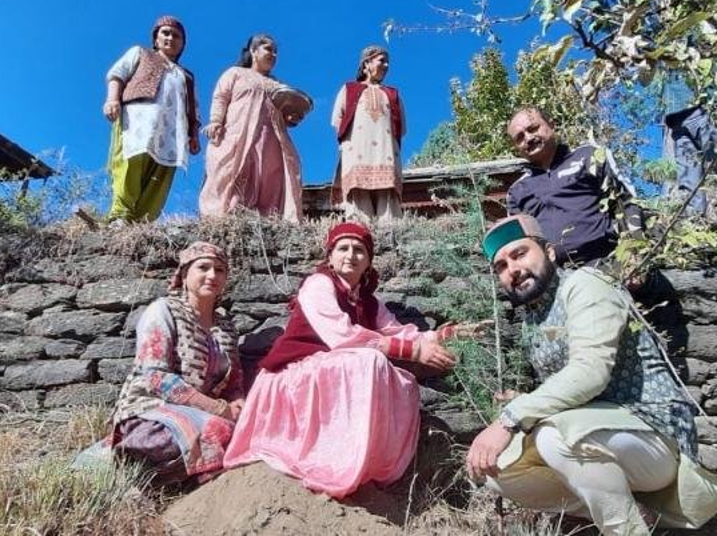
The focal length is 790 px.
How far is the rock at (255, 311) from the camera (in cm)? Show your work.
Endpoints: (229, 310), (287, 310)
Real span ≈ 35.8 cm
Apparent span = 287 - 229 = 58 px
Distance from the camera = focal length * real span / apparent span = 790 * 35.8 / 58 = 487.6 cm
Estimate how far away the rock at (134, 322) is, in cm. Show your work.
Endpoints: (140, 305), (126, 337)
Real span ≈ 21.3 cm
Apparent span = sqrt((140 - 126)^2 + (337 - 305)^2) = 35 px
Distance from the camera = focal length * real span / apparent span = 790 * 21.3 / 35 = 480.8 cm
